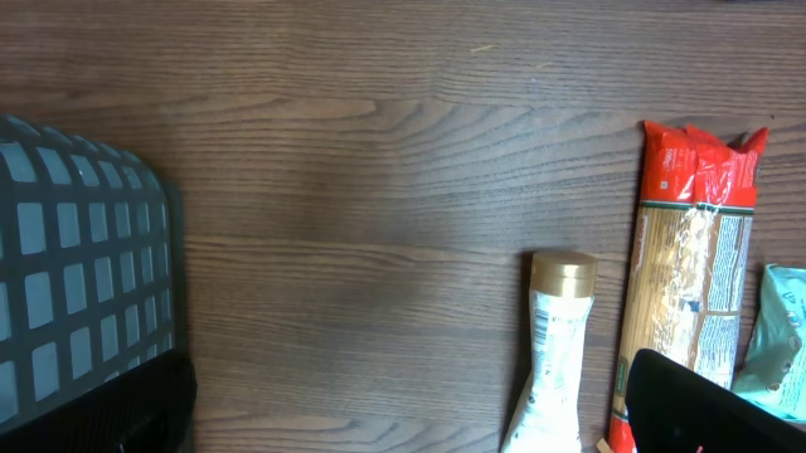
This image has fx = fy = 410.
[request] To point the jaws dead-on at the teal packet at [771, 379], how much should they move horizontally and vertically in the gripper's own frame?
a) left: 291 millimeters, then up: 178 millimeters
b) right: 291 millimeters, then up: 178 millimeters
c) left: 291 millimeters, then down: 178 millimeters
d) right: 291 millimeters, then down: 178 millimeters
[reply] d)
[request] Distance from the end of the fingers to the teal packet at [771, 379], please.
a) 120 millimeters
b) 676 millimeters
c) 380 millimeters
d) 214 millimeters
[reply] c)
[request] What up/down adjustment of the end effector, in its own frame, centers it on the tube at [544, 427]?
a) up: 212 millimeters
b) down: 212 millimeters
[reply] b)
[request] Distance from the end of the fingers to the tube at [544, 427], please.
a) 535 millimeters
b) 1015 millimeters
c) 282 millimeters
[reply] c)
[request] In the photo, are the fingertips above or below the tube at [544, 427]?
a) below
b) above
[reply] b)
